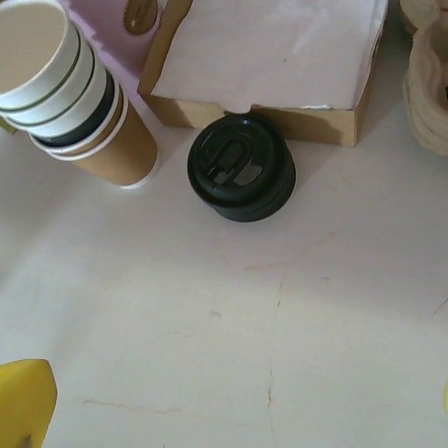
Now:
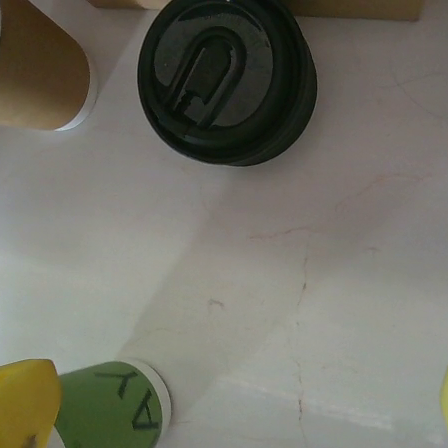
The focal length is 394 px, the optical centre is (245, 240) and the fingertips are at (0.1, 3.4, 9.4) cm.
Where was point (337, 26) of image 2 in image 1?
[307, 146]
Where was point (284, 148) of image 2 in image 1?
[273, 210]
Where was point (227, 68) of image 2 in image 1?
[241, 156]
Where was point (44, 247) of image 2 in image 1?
[95, 269]
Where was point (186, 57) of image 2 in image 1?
[218, 149]
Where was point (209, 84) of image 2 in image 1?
[230, 163]
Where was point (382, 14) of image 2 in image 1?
[334, 141]
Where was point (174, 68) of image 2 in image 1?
[211, 154]
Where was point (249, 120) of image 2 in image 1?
[252, 183]
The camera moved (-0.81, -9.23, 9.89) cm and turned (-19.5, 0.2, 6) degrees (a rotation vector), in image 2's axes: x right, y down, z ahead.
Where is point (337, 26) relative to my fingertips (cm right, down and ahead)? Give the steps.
Same point in image 1: (307, 146)
Lens distortion: small
Corrected for the turn = (307, 146) rotated by (19.5, -0.2, -6) degrees = (296, -22)
Shift in y = -22 - 26 = -48 px
Pixels from centre = -22 - 240 = -262 px
Depth = (focal length * move down - pixels from centre * move ahead) / shift = (394 * (-9.23) - (-262) * 9.89) / (-48) = (-3636.62 - (-2591.18)) / (-48) = -1045.44 / (-48) = 21.8 cm
Right of the camera = (x - centre x) * depth / focal length = (337 - 245) * 21.8 / 394 = 5.1 cm
Down from the camera = (y - centre y) * depth / focal length = (26 - 240) * 21.8 / 394 = -11.8 cm
Offset = (right, down, depth) - fingertips = (5.1, -11.8, 21.8) - (0.1, 3.4, 9.4) = (5.0, -15.2, 12.4) cm
Between the fingers? no
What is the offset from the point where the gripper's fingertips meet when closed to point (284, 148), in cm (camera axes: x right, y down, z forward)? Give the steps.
Same point in image 1: (273, 210)
Lens distortion: small
Corrected for the turn = (273, 210) rotated by (19.5, -0.2, -6) degrees = (263, 63)
Shift in y = 63 - 148 = -85 px
Pixels from centre = 63 - 240 = -177 px
Depth = (focal length * move down - pixels from centre * move ahead) / shift = (394 * (-9.23) - (-177) * 9.89) / (-85) = (-3636.62 - (-1750.53)) / (-85) = -1886.09 / (-85) = 22.2 cm
Right of the camera = (x - centre x) * depth / focal length = (284 - 245) * 22.2 / 394 = 2.2 cm
Down from the camera = (y - centre y) * depth / focal length = (148 - 240) * 22.2 / 394 = -5.2 cm
Offset = (right, down, depth) - fingertips = (2.2, -5.2, 22.2) - (0.1, 3.4, 9.4) = (2.1, -8.6, 12.8) cm
Between the fingers? no
